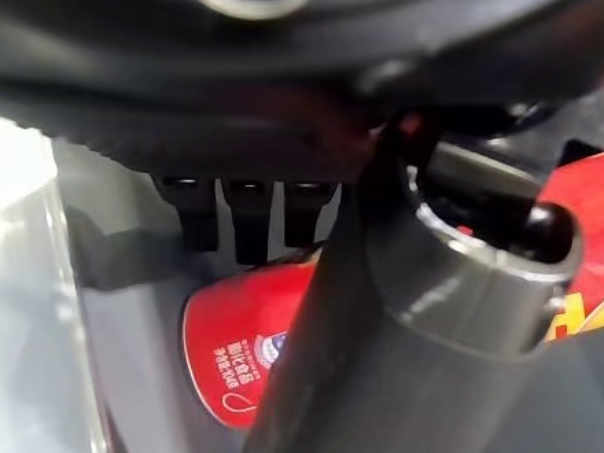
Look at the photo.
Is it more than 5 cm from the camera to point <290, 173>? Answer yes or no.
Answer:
yes
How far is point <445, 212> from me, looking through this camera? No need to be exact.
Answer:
8 cm
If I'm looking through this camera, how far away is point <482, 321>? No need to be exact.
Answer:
6 cm
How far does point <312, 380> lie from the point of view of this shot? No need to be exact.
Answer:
8 cm
